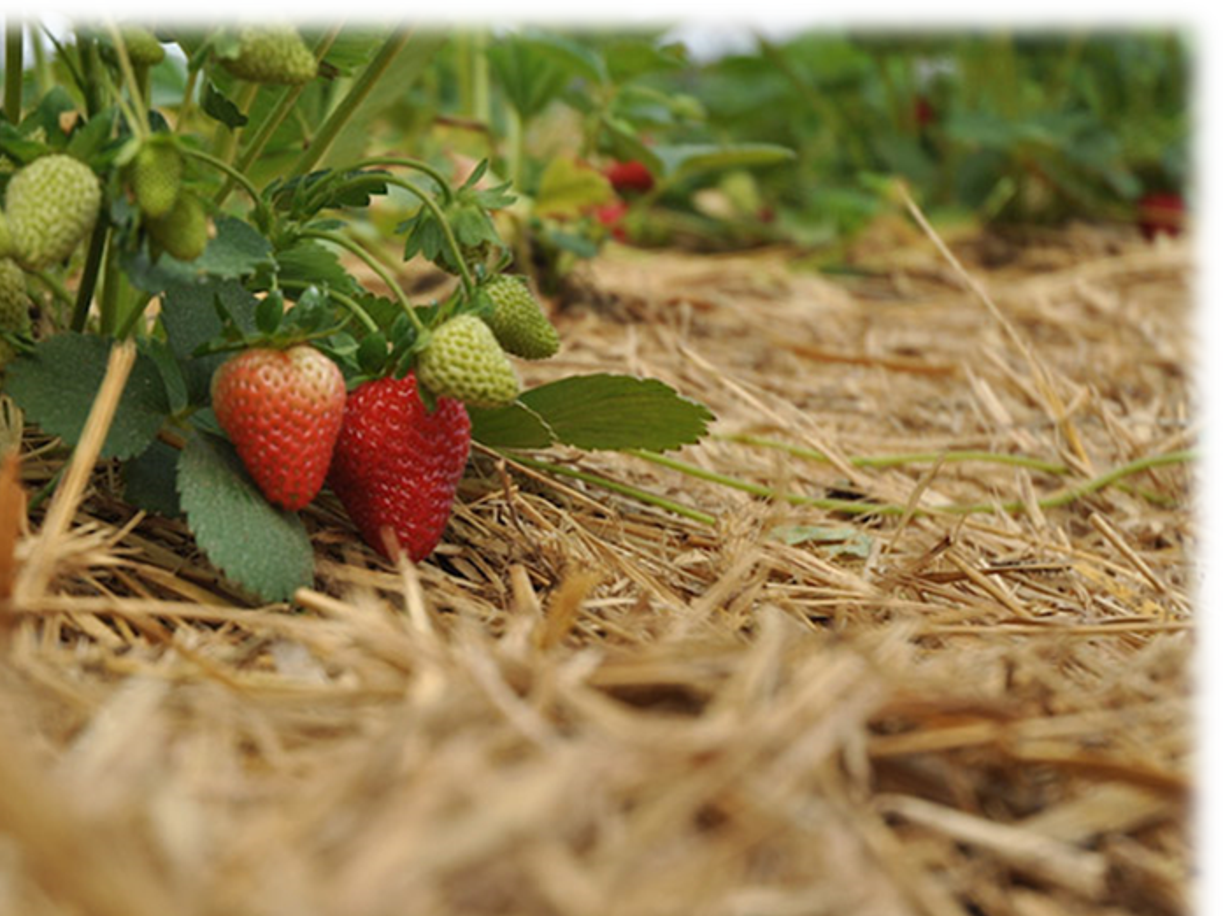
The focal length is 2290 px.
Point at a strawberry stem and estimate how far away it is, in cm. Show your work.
Position in the image: (444, 229)
Opposite edges: (395, 174), (474, 297)
Size in the image = √((474 - 395)² + (297 - 174)²) = 146 px
True size ≈ 3.3 cm
Distance from the camera = focal length × true size / size in the image = 2290 × 3.3 / 146 = 51.8 cm
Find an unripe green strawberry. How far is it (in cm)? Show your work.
Position in the image: (51, 209)
Opposite edges: (27, 267), (72, 158)
Size in the image = √((72 - 27)² + (267 - 158)²) = 118 px
True size ≈ 2.4 cm
Distance from the camera = focal length × true size / size in the image = 2290 × 2.4 / 118 = 46.6 cm
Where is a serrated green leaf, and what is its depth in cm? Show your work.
Position in the image: (616, 413)
Opposite edges: (518, 400), (711, 420)
Size in the image = √((711 - 518)² + (420 - 400)²) = 194 px
True size ≈ 4.7 cm
Distance from the camera = focal length × true size / size in the image = 2290 × 4.7 / 194 = 55.5 cm
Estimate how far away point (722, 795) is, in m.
0.386
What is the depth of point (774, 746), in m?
0.393
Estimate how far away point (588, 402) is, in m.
0.557
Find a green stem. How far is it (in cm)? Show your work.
Position in the image: (932, 511)
Opposite edges: (632, 453), (1206, 458)
Size in the image = √((1206 - 632)² + (458 - 453)²) = 574 px
True size ≈ 15.9 cm
Distance from the camera = focal length × true size / size in the image = 2290 × 15.9 / 574 = 63.4 cm
